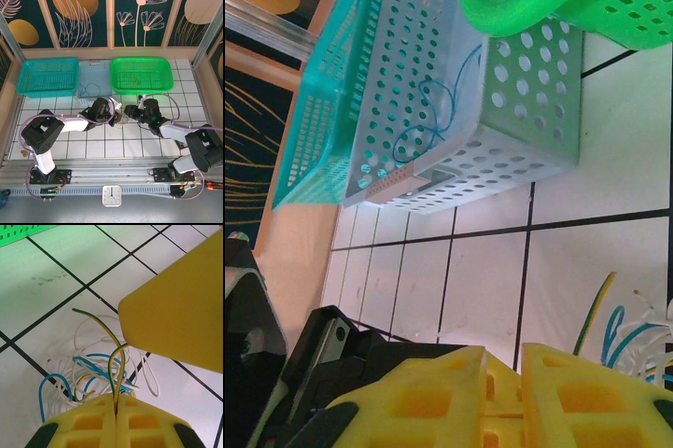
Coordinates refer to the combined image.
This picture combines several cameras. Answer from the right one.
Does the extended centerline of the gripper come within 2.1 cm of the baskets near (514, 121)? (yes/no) No.
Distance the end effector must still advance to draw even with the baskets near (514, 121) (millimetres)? Estimated 125 mm.
